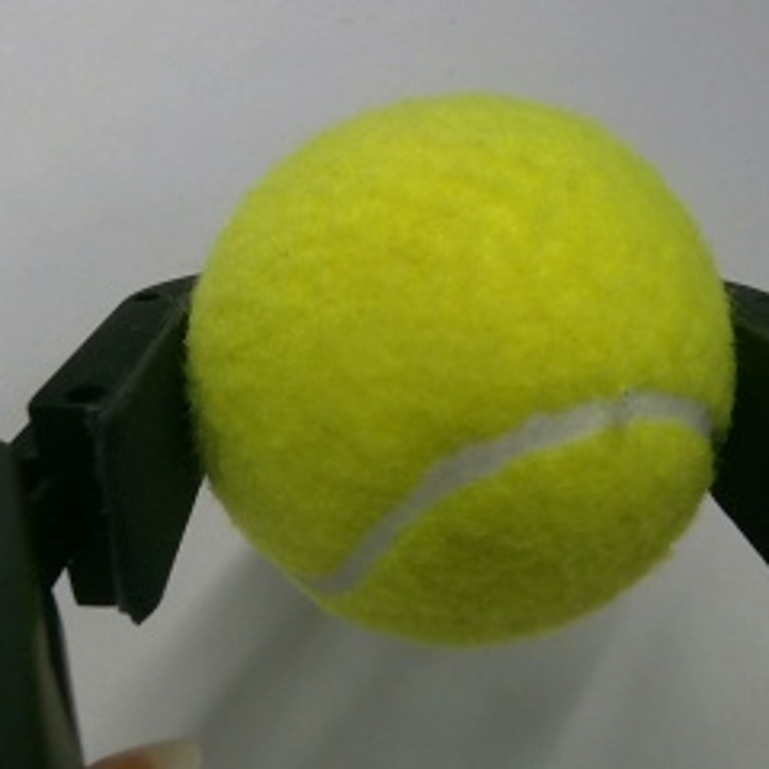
the tennis ball near (463,366) measured width: 6 centimetres
